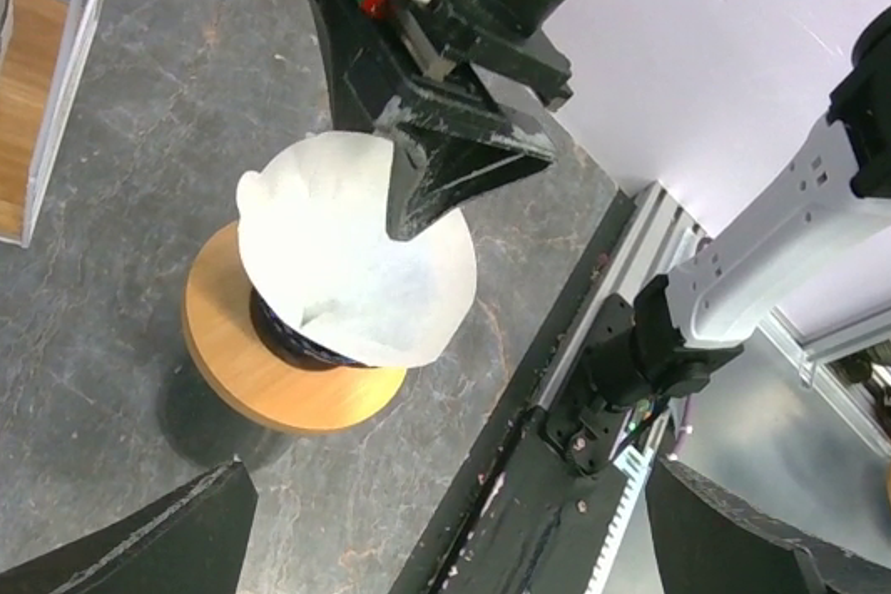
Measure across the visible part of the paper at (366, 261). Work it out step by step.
Actual span ≈ 10.5 cm
Opposite edges: (269, 164), (446, 341)
Span in the image = √((446 − 269)² + (341 − 164)²) = 250 px
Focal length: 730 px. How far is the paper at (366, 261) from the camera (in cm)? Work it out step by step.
Depth = focal length × actual span / span in the image = 730 × 10.5 / 250 = 30.7 cm
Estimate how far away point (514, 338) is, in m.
0.645
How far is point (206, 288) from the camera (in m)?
0.342
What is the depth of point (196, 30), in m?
0.570
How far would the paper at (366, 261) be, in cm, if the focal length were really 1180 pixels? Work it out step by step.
Depth = focal length × actual span / span in the image = 1180 × 10.5 / 250 = 49.6 cm
